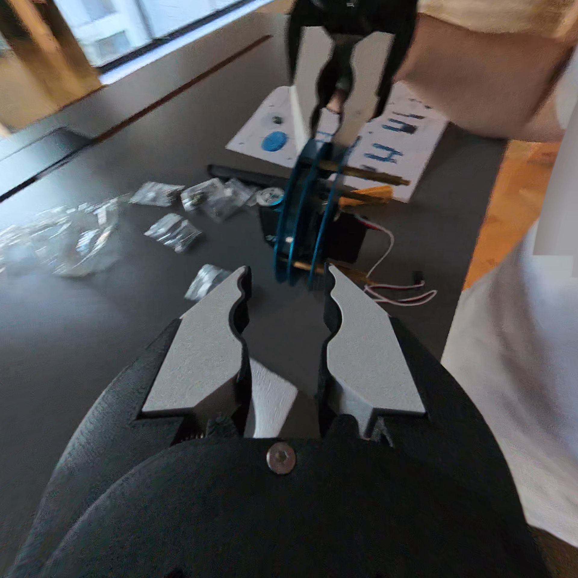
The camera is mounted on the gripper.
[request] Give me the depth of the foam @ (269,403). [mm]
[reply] 194mm
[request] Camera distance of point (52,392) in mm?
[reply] 210mm
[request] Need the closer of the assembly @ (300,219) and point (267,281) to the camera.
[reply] the assembly @ (300,219)
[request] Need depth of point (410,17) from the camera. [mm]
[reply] 170mm
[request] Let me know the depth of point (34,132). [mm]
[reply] 442mm
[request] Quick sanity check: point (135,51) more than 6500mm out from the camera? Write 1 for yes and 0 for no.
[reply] 0
